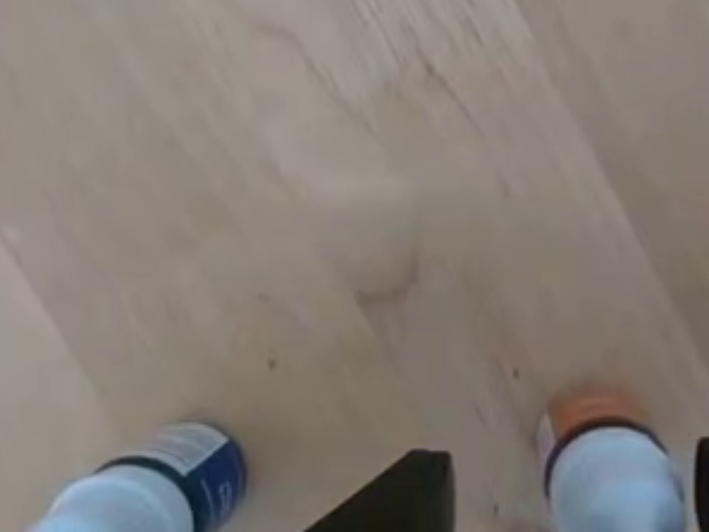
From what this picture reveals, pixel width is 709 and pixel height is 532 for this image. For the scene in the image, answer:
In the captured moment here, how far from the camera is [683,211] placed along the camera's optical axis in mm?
117

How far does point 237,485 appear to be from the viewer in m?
0.129

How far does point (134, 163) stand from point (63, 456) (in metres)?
0.051

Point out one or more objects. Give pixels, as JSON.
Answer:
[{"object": "blue band", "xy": [211, 473]}, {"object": "orange band", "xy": [597, 409]}]

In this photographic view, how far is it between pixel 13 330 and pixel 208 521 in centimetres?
4.9

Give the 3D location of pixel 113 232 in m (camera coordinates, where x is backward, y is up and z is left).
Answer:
(-0.136, 0.005, 0.038)

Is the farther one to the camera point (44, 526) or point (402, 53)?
point (402, 53)

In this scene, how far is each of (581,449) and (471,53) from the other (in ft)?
0.209

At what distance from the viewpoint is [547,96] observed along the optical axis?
4.74 inches

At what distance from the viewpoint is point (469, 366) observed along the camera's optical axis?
125 millimetres

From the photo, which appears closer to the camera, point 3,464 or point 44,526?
point 44,526

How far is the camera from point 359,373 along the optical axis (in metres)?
0.129

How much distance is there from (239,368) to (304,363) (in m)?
0.011

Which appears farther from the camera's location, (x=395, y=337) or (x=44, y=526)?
(x=395, y=337)

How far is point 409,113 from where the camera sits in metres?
0.125

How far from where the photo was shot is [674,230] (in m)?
0.117

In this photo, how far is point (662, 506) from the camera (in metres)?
0.087

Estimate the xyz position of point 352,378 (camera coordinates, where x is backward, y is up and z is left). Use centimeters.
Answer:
(-12.9, -1.9, 0.0)
